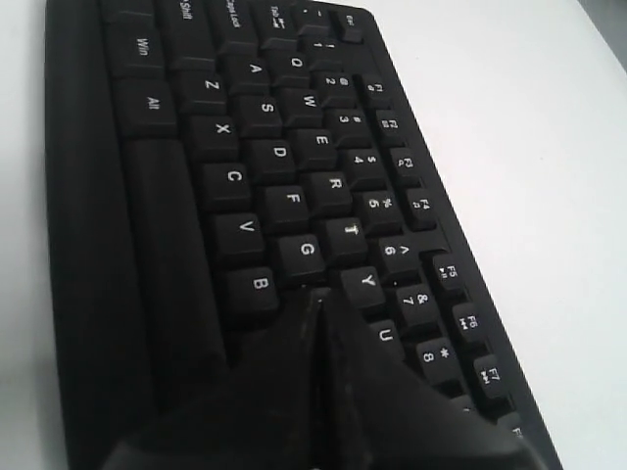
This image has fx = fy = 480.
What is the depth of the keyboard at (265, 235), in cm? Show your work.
Real size ≈ 14.6 cm
Endpoints: (49, 235), (462, 235)
Size in the image = 462 - 49 = 413 px
Depth = focal length * real size / size in the image = 480 * 14.6 / 413 = 17.0 cm
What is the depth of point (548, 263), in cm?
24.6
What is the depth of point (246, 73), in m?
0.18
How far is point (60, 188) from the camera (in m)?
0.14
